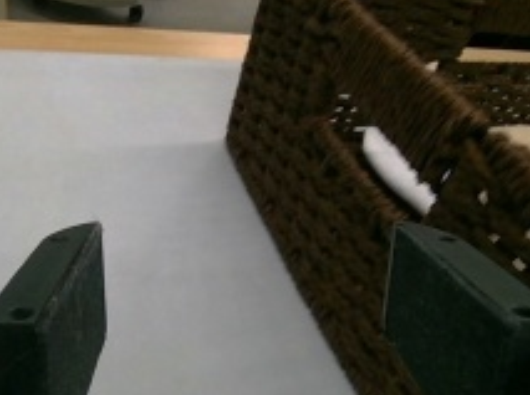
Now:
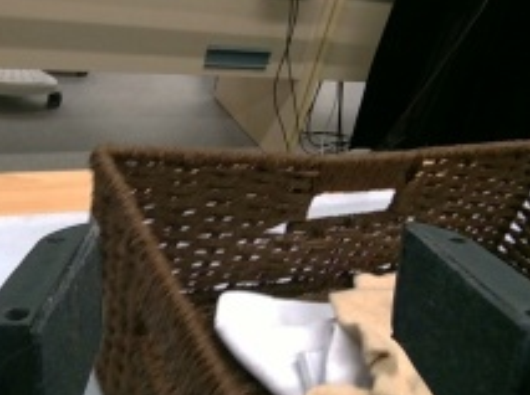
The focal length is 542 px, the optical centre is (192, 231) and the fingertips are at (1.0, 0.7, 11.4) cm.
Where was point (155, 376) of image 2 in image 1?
[340, 147]
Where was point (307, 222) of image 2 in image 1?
[459, 63]
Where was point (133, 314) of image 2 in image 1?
[316, 90]
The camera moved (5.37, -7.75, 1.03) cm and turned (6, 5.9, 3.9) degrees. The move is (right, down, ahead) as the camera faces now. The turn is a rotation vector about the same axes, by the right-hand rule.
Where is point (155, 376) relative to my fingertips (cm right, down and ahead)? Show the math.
Match in image 1: (340, 147)
Lens distortion: small
Corrected for the turn = (340, 147) rotated by (-6, -5.9, -3.9) degrees = (276, 198)
Parallax in y = 198 - 376 = -178 px
Pixels from centre = 198 - 231 = -33 px
Depth = (focal length * move down - pixels from centre * move ahead) / parallax = (542 * (-7.75) - (-33) * 1.03) / (-178) = (-4200.5 - (-33.99)) / (-178) = -4166.51 / (-178) = 23.4 cm
Right of the camera = (x - centre x) * depth / focal length = (155 - 192) * 23.4 / 542 = -1.6 cm
Down from the camera = (y - centre y) * depth / focal length = (376 - 231) * 23.4 / 542 = 6.3 cm
Offset = (right, down, depth) - fingertips = (-1.6, 6.3, 23.4) - (1.0, 0.7, 11.4) = (-2.6, 5.6, 12.0) cm
Is that point where the fingertips would close? no
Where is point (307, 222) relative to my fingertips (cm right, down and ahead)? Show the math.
Match in image 1: (459, 63)
Lens distortion: small
Corrected for the turn = (459, 63) rotated by (-6, -5.9, -3.9) degrees = (378, 115)
Parallax in y = 115 - 222 = -107 px
Pixels from centre = 115 - 231 = -116 px
Depth = (focal length * move down - pixels from centre * move ahead) / parallax = (542 * (-7.75) - (-116) * 1.03) / (-107) = (-4200.5 - (-119.48)) / (-107) = -4081.02 / (-107) = 38.1 cm
Right of the camera = (x - centre x) * depth / focal length = (307 - 192) * 38.1 / 542 = 8.1 cm
Down from the camera = (y - centre y) * depth / focal length = (222 - 231) * 38.1 / 542 = -0.6 cm
Offset = (right, down, depth) - fingertips = (8.1, -0.6, 38.1) - (1.0, 0.7, 11.4) = (7.1, -1.3, 26.7) cm
Is that point where the fingertips would close? no
